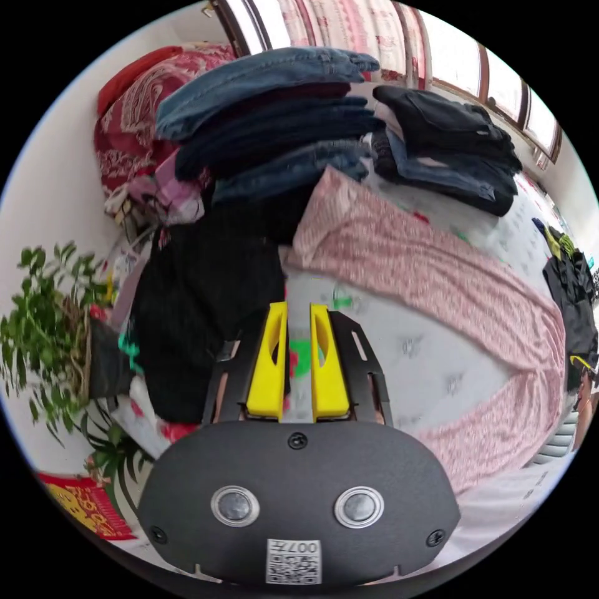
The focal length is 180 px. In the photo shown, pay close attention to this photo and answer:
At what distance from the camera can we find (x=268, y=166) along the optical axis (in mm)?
254

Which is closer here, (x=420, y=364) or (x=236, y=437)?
(x=236, y=437)

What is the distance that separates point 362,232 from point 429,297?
0.180 metres

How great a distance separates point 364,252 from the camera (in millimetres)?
324

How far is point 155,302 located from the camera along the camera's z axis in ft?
0.539

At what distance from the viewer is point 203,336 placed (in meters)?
0.204

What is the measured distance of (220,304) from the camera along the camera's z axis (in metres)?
0.222

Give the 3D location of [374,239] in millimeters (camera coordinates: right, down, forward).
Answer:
(148, -135, 333)

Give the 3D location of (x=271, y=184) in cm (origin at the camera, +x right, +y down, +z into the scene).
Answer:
(-5.6, -21.1, 26.5)

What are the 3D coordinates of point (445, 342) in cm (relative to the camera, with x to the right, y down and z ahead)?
(25.4, 6.9, 24.6)

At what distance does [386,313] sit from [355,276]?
86mm

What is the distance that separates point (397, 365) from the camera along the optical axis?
0.250 m

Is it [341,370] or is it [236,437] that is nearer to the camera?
[236,437]

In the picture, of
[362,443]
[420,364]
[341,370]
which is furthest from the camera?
[420,364]

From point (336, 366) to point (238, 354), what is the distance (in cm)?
4.8

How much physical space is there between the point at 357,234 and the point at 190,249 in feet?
0.946

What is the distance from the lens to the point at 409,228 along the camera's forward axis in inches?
13.01

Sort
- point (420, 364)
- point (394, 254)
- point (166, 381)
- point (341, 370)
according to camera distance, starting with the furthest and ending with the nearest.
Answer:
point (394, 254) > point (420, 364) > point (166, 381) > point (341, 370)

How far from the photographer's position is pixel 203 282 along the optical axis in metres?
0.221

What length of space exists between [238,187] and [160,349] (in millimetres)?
295

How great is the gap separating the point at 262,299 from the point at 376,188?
0.424 metres

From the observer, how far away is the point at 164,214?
47.6 centimetres

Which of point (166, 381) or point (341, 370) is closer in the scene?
point (341, 370)
